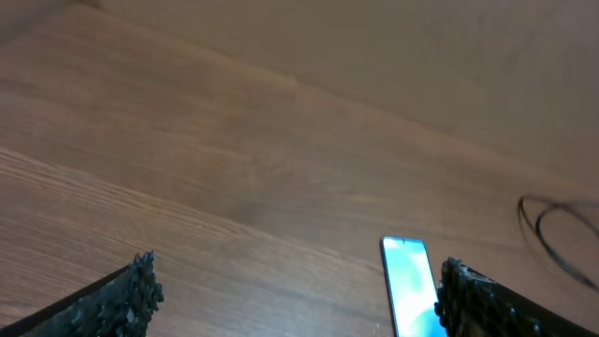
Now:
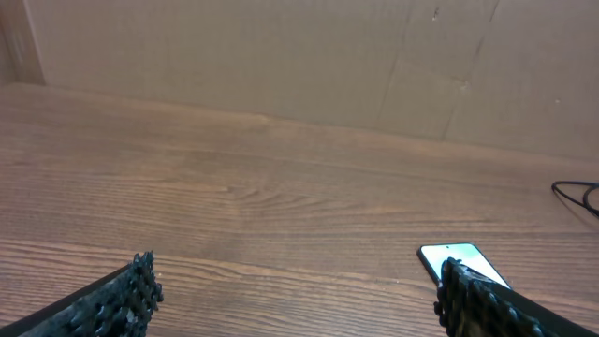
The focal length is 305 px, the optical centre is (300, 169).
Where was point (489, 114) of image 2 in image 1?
[498, 121]
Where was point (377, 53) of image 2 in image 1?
[411, 46]
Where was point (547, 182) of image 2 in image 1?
[519, 195]
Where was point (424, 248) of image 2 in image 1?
[385, 238]
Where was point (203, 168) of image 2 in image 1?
[235, 135]
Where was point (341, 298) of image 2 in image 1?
[315, 265]
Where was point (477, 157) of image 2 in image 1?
[471, 158]
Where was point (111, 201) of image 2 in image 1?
[165, 158]
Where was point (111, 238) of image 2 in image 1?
[167, 191]
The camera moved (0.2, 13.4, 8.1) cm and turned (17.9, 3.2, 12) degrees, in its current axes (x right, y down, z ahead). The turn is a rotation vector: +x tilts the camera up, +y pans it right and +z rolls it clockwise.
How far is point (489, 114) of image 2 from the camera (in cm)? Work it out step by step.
Same point in image 1: (498, 121)
Lens distortion: small
Corrected for the turn = (498, 121) rotated by (-17.9, -3.2, -12) degrees = (467, 180)
Shift in y = 180 - 114 = 66 px
Pixels from centre = 180 - 169 = 11 px
Depth = (focal length * move down - pixels from centre * move ahead) / shift = (305 * 13.4 - 11 * 8.1) / 66 = (4087 - 89.1) / 66 = 3997.9 / 66 = 60.6 cm
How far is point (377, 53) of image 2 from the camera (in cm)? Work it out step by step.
Same point in image 1: (411, 46)
Lens distortion: small
Corrected for the turn = (411, 46) rotated by (-17.9, -3.2, -12) degrees = (368, 131)
Shift in y = 131 - 53 = 78 px
Pixels from centre = 131 - 169 = -38 px
Depth = (focal length * move down - pixels from centre * move ahead) / shift = (305 * 13.4 - (-38) * 8.1) / 78 = (4087 - (-307.8)) / 78 = 4394.8 / 78 = 56.3 cm
